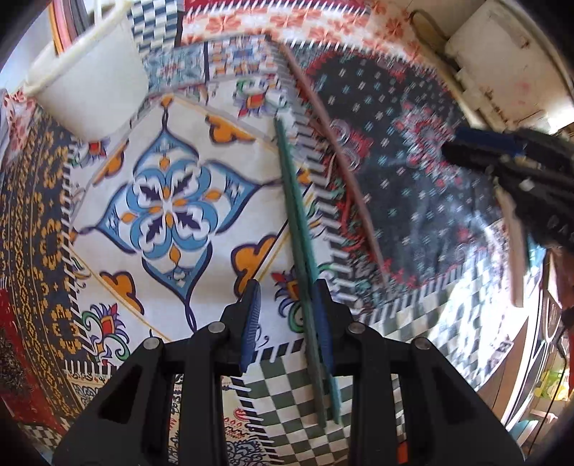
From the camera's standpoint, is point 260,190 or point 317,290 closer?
point 317,290

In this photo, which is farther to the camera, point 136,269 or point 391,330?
point 391,330

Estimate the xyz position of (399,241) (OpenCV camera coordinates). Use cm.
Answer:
(8.4, 0.7, 15.1)

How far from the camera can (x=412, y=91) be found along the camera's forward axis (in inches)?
7.22

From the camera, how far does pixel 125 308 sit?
111 millimetres

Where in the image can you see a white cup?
[89, 68]

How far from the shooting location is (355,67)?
0.173 metres

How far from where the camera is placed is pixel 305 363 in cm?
12.7

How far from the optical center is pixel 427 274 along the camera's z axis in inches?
5.97

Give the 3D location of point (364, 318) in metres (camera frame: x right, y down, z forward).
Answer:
(0.053, 0.061, 0.138)

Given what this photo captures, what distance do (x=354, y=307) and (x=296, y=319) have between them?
41mm

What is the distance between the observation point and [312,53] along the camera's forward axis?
166 millimetres

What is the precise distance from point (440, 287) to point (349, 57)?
0.800ft

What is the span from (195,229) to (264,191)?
49mm

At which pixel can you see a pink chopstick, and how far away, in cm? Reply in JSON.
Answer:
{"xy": [339, 152], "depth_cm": 15.2}

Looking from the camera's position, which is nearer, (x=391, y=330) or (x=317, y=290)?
(x=317, y=290)

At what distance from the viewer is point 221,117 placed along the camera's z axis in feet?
0.459

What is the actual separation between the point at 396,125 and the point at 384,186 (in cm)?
6.9

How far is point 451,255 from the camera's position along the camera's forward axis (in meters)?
0.159
